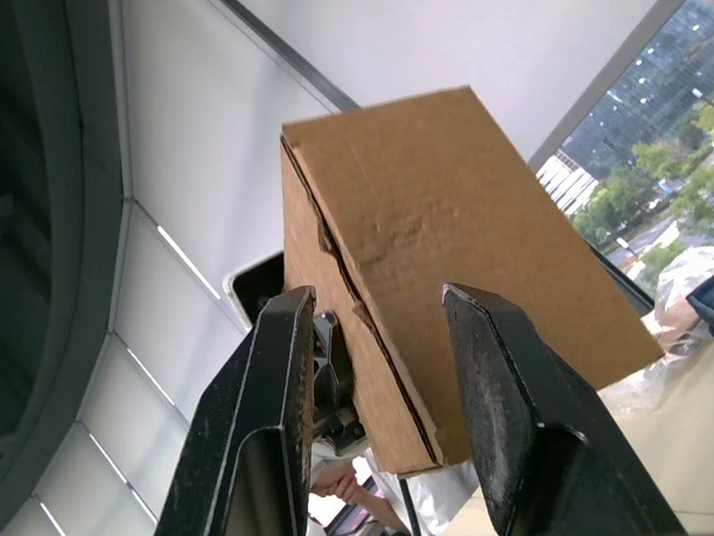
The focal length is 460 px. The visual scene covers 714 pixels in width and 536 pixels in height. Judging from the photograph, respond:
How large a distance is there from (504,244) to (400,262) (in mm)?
29

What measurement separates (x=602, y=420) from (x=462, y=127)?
98 millimetres

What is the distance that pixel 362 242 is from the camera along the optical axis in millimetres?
117

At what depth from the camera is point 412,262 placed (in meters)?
0.117

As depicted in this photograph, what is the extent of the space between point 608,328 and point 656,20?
860mm

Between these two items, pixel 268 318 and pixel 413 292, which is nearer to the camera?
pixel 268 318

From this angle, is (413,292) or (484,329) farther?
(413,292)

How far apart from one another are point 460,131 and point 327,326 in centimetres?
7.3

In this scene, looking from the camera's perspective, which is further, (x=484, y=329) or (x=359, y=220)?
(x=359, y=220)

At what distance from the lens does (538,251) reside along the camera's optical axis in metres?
0.121

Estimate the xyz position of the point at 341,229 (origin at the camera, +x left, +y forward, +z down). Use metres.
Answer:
(0.004, 0.117, -0.010)

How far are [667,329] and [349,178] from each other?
556mm

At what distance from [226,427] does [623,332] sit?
0.100 metres

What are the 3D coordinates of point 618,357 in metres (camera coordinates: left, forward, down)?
(-0.064, 0.110, 0.022)

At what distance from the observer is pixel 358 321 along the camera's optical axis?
122 millimetres

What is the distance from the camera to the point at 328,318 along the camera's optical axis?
145 mm

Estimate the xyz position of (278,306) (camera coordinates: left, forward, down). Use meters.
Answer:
(0.014, 0.084, 0.007)

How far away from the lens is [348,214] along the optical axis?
12.0 centimetres

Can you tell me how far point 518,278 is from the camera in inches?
4.57

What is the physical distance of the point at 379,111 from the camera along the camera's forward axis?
0.438ft

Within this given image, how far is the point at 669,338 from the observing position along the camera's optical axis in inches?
20.62
